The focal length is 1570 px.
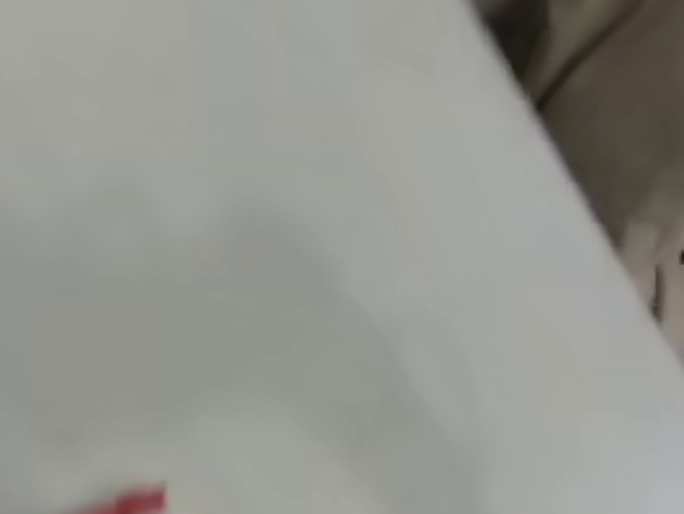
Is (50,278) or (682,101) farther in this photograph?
(682,101)

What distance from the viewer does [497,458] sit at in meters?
0.739

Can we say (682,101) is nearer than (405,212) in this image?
No

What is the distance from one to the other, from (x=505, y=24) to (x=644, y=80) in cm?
11.1

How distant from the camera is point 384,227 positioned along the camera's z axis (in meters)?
0.740

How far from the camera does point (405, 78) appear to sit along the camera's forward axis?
0.803 m

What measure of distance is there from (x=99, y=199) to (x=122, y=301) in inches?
1.65

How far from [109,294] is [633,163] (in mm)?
612

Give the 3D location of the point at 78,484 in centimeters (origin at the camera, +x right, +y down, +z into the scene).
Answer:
(-9.1, 7.9, 53.7)

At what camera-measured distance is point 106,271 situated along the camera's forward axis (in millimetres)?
588

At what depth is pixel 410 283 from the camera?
737 mm

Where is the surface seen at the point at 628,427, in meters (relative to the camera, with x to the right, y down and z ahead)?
(0.151, 0.091, 0.843)

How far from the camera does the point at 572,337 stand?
32.87 inches

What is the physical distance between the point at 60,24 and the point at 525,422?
301mm

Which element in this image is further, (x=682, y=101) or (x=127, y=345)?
(x=682, y=101)

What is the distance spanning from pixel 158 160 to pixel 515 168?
27.6cm

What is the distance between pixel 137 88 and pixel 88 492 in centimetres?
18.1

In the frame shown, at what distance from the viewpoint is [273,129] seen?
0.702 m

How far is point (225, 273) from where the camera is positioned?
2.099 feet

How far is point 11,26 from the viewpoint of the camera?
1.967 ft

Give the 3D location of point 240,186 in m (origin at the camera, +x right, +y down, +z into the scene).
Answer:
(-0.043, -0.030, 0.669)

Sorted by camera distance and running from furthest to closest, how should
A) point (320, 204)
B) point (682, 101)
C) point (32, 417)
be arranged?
1. point (682, 101)
2. point (320, 204)
3. point (32, 417)

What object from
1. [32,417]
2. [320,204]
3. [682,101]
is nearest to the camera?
[32,417]
